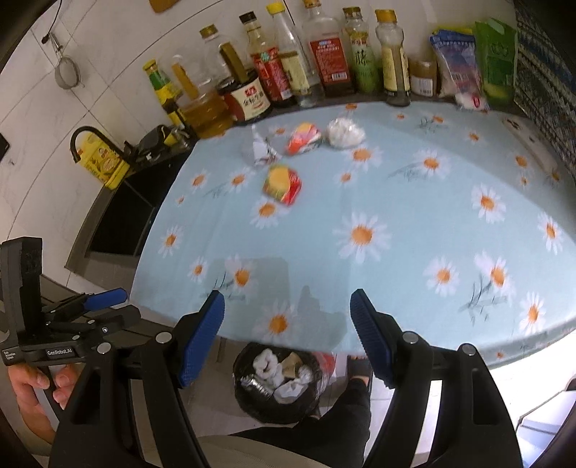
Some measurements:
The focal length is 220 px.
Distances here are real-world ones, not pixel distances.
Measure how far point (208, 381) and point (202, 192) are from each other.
Estimated: 113.8 cm.
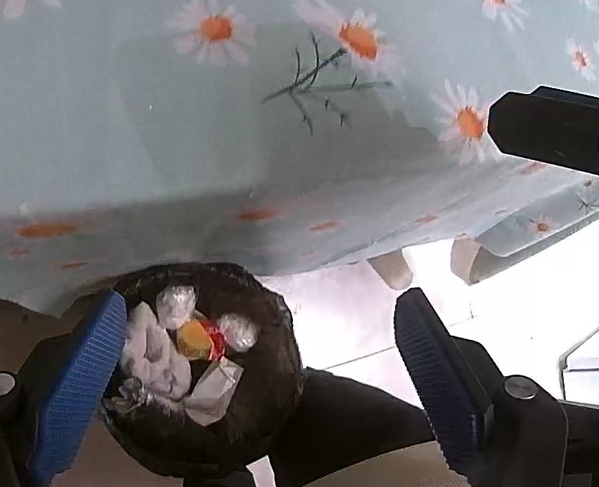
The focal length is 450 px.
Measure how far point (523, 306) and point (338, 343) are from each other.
Estimated: 67.5 cm.
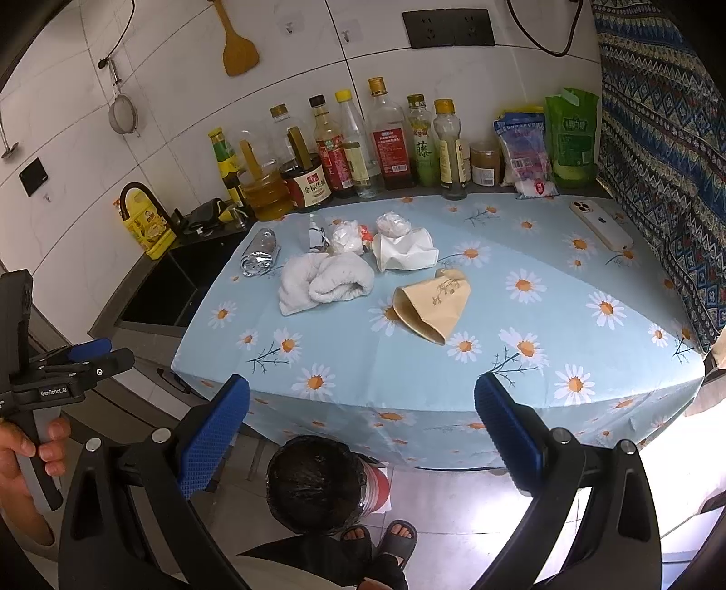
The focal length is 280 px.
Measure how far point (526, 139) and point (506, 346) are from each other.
Estimated: 42.5 cm.
